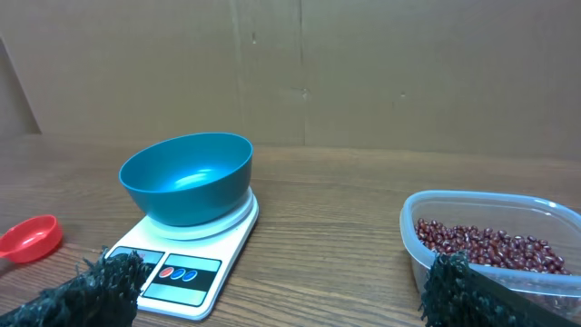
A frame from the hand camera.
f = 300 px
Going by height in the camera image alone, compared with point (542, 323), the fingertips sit higher.
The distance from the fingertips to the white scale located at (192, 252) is 10.8 in.
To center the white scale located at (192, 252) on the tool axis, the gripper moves 4.4 in to the left and 6.4 in down.
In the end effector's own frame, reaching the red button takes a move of 5.2 in to the left, 6.6 in down and 6.6 in forward.
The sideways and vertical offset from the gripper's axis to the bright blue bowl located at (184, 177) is 6.3 in to the left and 5.4 in down.
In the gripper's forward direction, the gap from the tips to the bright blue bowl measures 12.9 in.
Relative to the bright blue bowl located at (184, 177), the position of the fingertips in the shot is lower.
